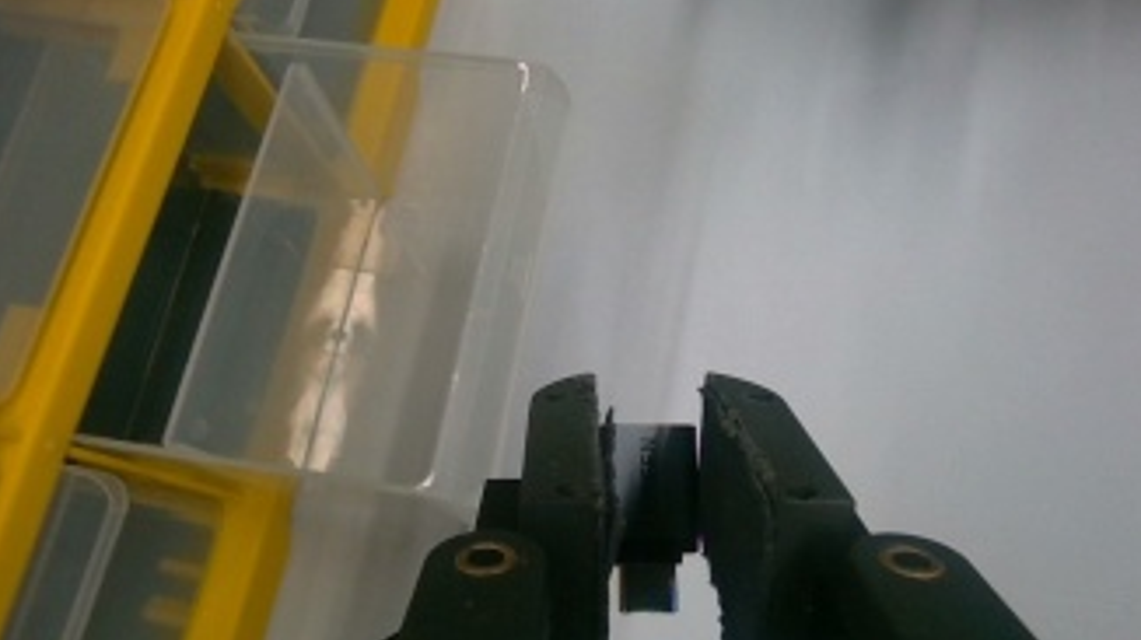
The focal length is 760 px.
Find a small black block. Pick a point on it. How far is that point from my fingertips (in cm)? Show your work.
Where the fingertips would meet: pixel (649, 442), depth ~ 11.4 cm
Small black block: pixel (649, 487), depth ~ 9.4 cm
Forward = object depth - fingertip depth = 9.4 - 11.4 = -2.0 cm
Right of the fingertips ~ -0.2 cm
Down from the fingertips ~ 0.4 cm
Distance = sqrt(forward**2 + right**2 + down**2) = sqrt((-2.0)**2 + (-0.2)**2 + 0.4**2) = 2.0 cm
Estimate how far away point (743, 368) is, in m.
0.283
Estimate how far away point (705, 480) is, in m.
0.096
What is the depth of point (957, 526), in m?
0.261
